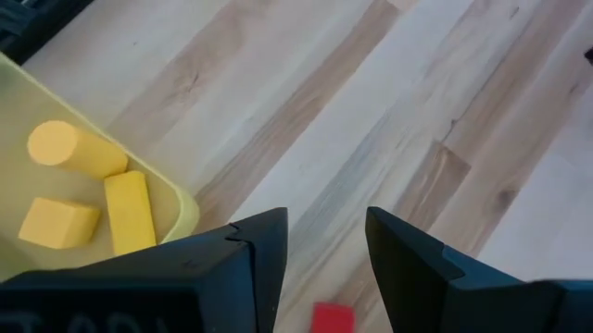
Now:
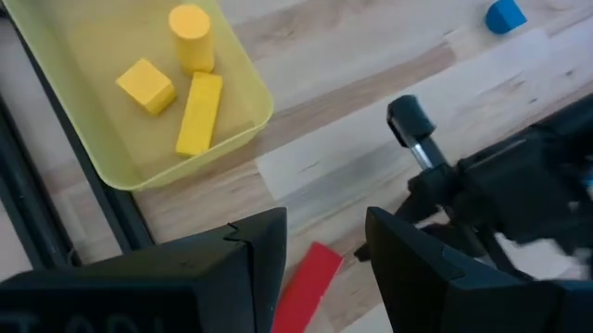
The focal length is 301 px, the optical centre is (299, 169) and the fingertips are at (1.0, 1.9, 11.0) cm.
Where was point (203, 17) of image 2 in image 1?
[66, 130]
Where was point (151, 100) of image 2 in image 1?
[65, 238]
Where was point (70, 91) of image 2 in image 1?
out of view
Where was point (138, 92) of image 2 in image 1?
[47, 238]
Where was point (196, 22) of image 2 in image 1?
[61, 140]
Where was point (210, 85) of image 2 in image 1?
[128, 185]
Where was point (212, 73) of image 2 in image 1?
[127, 170]
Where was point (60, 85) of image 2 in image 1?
out of view
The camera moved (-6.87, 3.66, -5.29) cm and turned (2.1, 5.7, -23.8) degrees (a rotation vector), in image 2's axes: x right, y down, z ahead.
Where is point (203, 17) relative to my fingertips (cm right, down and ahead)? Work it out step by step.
In image 1: (66, 130)
Lens distortion: small
Corrected for the turn = (66, 130) rotated by (-2.1, -5.7, 23.8) degrees = (55, 35)
Disparity in x = 55 - 203 = -148 px
Pixels from centre = 55 - 299 = -244 px
Depth = (focal length * move right - pixels from centre * move ahead) / disparity = (301 * (-6.87) - (-244) * (-5.29)) / (-148) = (-2067.87 - 1290.76) / (-148) = -3358.63 / (-148) = 22.7 cm
Right of the camera ≈ -7.3 cm
Down from the camera ≈ -11.7 cm
From the fingertips = (right, down, depth) - fingertips = (-7.3, -11.7, 22.7) - (1.0, 1.9, 11.0) = (-8.3, -13.6, 11.7) cm
Between the fingers? no
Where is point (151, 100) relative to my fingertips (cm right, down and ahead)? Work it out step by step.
In image 1: (65, 238)
Lens distortion: small
Corrected for the turn = (65, 238) rotated by (-2.1, -5.7, 23.8) degrees = (1, 139)
Disparity in x = 1 - 151 = -150 px
Pixels from centre = 1 - 299 = -298 px
Depth = (focal length * move right - pixels from centre * move ahead) / disparity = (301 * (-6.87) - (-298) * (-5.29)) / (-150) = (-2067.87 - 1576.42) / (-150) = -3644.29 / (-150) = 24.3 cm
Right of the camera = (x - centre x) * depth / focal length = (151 - 299) * 24.3 / 301 = -11.9 cm
Down from the camera = (y - centre y) * depth / focal length = (100 - 169) * 24.3 / 301 = -5.6 cm
From the fingertips = (right, down, depth) - fingertips = (-11.9, -5.6, 24.3) - (1.0, 1.9, 11.0) = (-12.9, -7.5, 13.3) cm
Between the fingers? no
